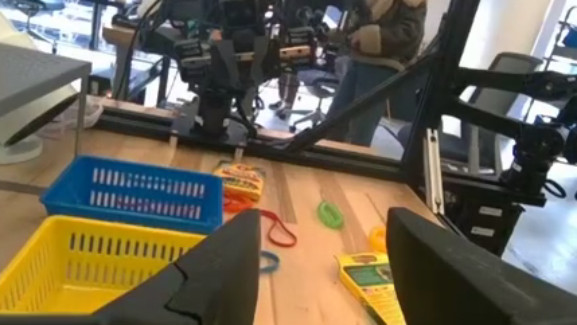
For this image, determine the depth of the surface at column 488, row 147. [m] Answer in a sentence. Looking through the camera, the surface at column 488, row 147 is about 2.492 m away.
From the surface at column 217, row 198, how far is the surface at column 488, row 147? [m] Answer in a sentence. The distance separating the surface at column 217, row 198 and the surface at column 488, row 147 is roughly 2.385 m.
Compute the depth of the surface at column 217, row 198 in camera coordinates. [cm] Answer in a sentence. The surface at column 217, row 198 has a depth from the camera of 44.9 cm.
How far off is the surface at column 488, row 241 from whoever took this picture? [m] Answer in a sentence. The camera sees the surface at column 488, row 241 at a depth of 0.838 m.
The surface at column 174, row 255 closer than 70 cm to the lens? yes
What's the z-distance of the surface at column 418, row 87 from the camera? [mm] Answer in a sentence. The surface at column 418, row 87 is at a depth of 735 mm.
